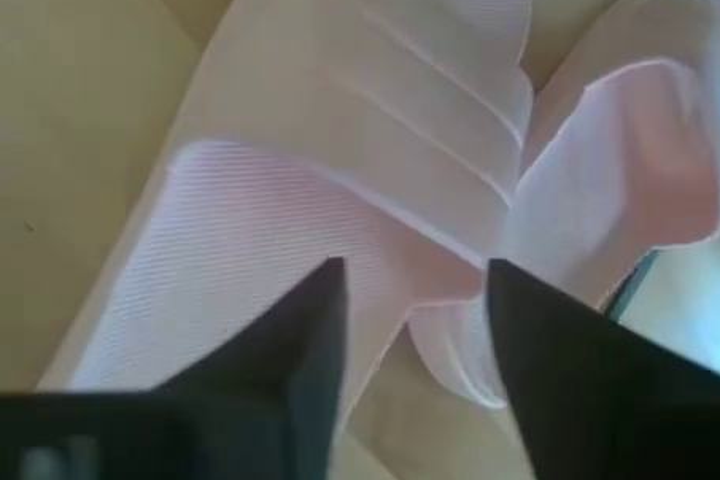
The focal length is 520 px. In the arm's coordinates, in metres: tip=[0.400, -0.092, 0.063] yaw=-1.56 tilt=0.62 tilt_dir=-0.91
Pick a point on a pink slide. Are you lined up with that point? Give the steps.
Pink slide: pixel (631, 143)
Going straight down, the gripper lands at: (304, 253)
Gap right in the image ≈ 0.167 m
Gap up in the image ≈ 0.046 m
Image right, in the arm's axes = (cos(yaw), sin(yaw)) = (cos(-1.56), sin(-1.56)) = (0.011, -1.000)
Image up, in the arm's axes = (-sin(yaw), cos(yaw)) = (1.000, 0.011)
Move = gap right × image right + gap up × image up = 0.167 × (0.011, -1.000) + 0.046 × (1.000, 0.011) = (0.048, -0.166) m
New position = tip + move = (0.400, -0.092) + (0.048, -0.166) = (0.448, -0.258) m
Length of the move = √(0.048² + (-0.166)²) = 0.173 m
Lined up (within 0.02 m)? 0.173 ≥ 0.02, so no
